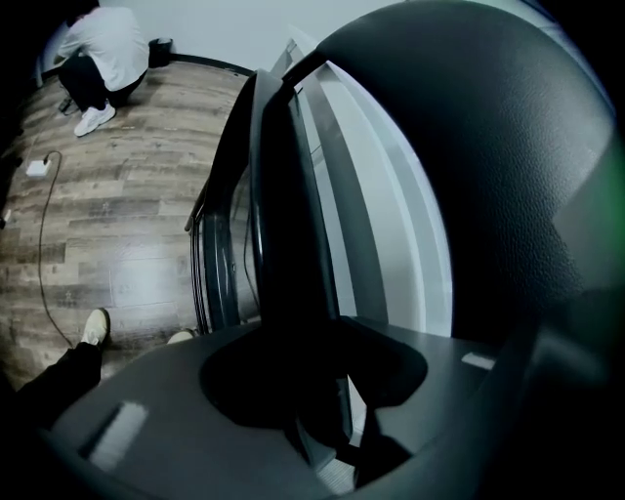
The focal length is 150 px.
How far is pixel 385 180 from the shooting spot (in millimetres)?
92

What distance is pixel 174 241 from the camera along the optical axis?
20.52 inches

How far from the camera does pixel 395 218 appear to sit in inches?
3.51

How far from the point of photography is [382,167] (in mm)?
93

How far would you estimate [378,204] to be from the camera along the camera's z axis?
95mm

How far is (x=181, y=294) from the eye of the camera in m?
0.499

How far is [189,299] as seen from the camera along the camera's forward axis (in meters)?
0.518
